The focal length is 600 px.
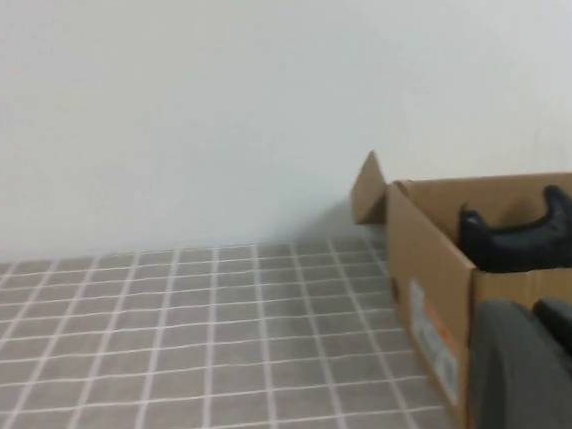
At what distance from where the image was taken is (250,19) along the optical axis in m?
0.676

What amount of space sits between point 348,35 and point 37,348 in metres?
0.462

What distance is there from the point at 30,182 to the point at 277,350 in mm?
378

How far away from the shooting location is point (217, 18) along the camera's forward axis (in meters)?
0.672

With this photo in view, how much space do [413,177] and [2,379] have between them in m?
0.504

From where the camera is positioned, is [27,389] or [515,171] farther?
[515,171]

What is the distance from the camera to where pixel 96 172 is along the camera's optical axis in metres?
0.721

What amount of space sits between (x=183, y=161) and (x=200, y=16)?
6.54 inches

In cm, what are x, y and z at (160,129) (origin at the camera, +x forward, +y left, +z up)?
(71.0, 14.6, 9.9)

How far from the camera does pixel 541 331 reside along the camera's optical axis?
0.085m

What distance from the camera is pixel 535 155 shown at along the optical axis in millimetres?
768

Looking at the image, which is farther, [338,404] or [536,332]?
[338,404]

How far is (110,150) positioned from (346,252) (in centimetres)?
30.7

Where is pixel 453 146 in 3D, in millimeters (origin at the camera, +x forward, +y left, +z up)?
(752, -207, 84)

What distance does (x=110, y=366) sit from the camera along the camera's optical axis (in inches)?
20.82

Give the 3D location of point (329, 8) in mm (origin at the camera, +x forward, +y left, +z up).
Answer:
(681, -48, 230)

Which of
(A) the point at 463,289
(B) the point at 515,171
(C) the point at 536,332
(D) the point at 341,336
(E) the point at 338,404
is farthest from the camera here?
(B) the point at 515,171

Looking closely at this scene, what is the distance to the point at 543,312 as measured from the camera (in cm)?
9.8

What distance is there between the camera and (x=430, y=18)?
2.283 ft

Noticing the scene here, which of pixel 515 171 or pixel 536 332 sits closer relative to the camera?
pixel 536 332

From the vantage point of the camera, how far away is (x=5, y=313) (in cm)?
64.0

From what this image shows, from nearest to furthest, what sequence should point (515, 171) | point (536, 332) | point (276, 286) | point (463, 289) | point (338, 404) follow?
point (536, 332) < point (463, 289) < point (338, 404) < point (276, 286) < point (515, 171)

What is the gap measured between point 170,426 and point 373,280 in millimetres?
296
